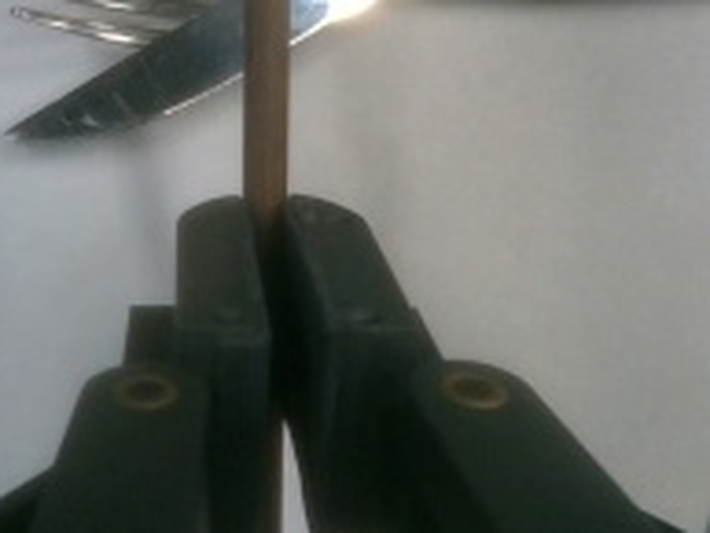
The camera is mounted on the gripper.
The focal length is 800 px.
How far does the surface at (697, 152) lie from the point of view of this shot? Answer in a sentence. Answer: It's roughly 17.6 centimeters from the lens.
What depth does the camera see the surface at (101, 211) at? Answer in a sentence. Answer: I'd say 14.4 centimeters.
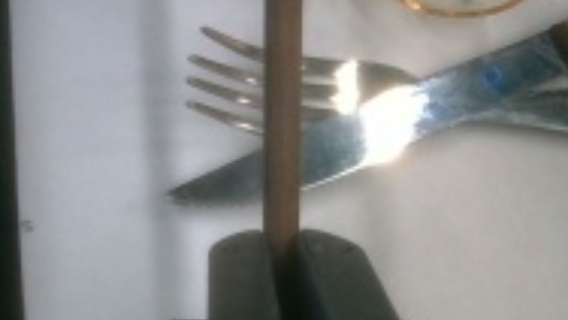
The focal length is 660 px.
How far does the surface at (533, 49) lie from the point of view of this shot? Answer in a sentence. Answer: It's roughly 17.7 centimeters from the lens.
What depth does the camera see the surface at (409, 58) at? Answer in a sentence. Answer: I'd say 18.0 centimeters.
